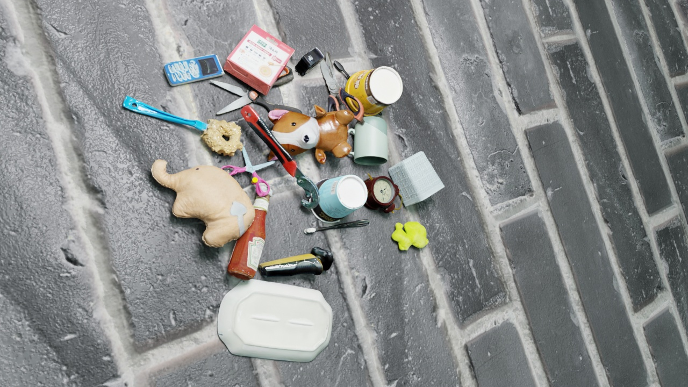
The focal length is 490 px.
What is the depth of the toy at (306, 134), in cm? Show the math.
Opposite edges: (269, 118), (354, 118)
Real size across the view ≈ 19.5 cm
Size in pixels = 354 - 269 = 85 px
Distance = focal length * real size / size in pixels = 490 * 19.5 / 85 = 112.4 cm
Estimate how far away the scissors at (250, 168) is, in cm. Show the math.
Opposite edges: (229, 165), (269, 195)
Real size across the view ≈ 11.2 cm
Size in pixels = sqrt((269 - 229)^2 + (195 - 165)^2) = 50 px
Distance = focal length * real size / size in pixels = 490 * 11.2 / 50 = 109.8 cm
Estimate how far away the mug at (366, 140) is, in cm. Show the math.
Opposite edges: (368, 116), (368, 165)
Real size across the view ≈ 12.3 cm
Size in pixels = 165 - 116 = 49 px
Distance = focal length * real size / size in pixels = 490 * 12.3 / 49 = 123.0 cm
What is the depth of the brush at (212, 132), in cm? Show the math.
Opposite edges: (122, 106), (241, 135)
Real size across the view ≈ 25.9 cm
Size in pixels = sqrt((241 - 122)^2 + (135 - 106)^2) = 122 px
Distance = focal length * real size / size in pixels = 490 * 25.9 / 122 = 104.0 cm
